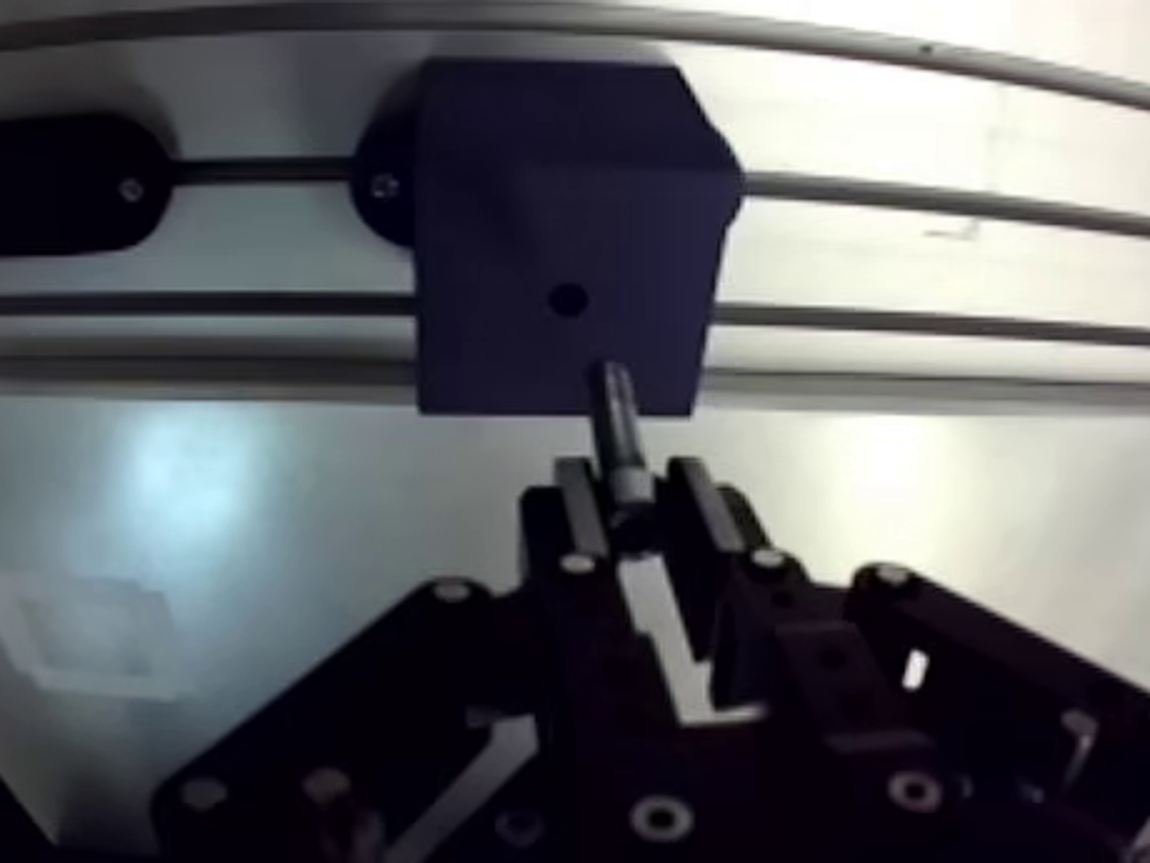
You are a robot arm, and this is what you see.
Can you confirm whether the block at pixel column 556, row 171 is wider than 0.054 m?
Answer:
yep
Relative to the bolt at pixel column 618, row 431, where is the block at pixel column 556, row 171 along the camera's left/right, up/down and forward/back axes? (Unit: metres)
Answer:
left 0.009 m, up 0.058 m, forward 0.025 m
